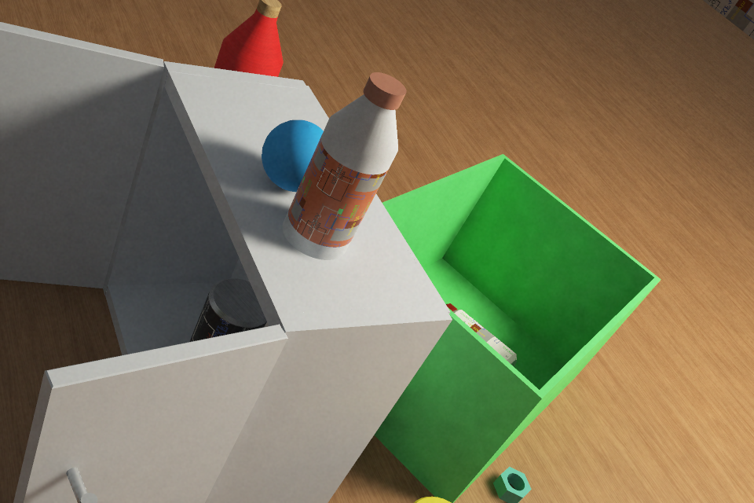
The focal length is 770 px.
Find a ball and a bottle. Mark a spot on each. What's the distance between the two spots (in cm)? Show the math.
Ball: at (290, 152), depth ≈ 65.7 cm
Bottle: at (345, 171), depth ≈ 59.2 cm
Offset across the image ≈ 5.5 cm
Depth offset = 65.7 - 59.2 = 6.5 cm
Distance = √(offset across the image² + depth offset²) = √(5.5² + 6.5²) = 8.5 cm
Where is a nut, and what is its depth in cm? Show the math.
Pixel: (515, 482)
Opposite edges: (500, 475), (522, 497)
Size in pixels = √((522 - 500)² + (497 - 475)²) = 31 px
True size ≈ 3.8 cm
Depth = focal length × true size / size in pixels = 770 × 3.8 / 31 = 94.4 cm
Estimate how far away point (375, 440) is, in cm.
96.1
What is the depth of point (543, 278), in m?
1.21
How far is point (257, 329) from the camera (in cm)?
55.8
